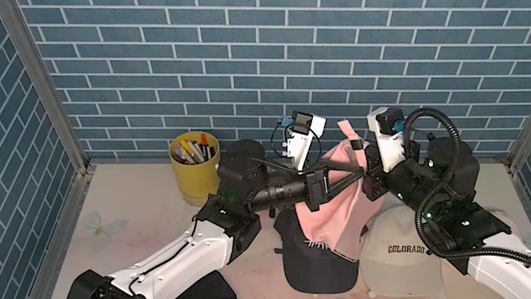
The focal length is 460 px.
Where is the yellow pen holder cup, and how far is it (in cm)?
(193, 169), 104.8 cm
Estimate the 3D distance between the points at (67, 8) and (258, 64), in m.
0.41
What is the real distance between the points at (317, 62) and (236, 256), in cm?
56.0
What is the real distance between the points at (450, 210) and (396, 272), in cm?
41.5
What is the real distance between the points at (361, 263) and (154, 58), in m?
0.65
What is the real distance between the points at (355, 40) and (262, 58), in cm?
21.0
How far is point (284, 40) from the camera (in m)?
0.99
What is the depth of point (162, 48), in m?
1.01
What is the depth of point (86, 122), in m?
1.17
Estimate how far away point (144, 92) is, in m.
1.10
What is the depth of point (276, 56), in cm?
102.8
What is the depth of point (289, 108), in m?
1.14
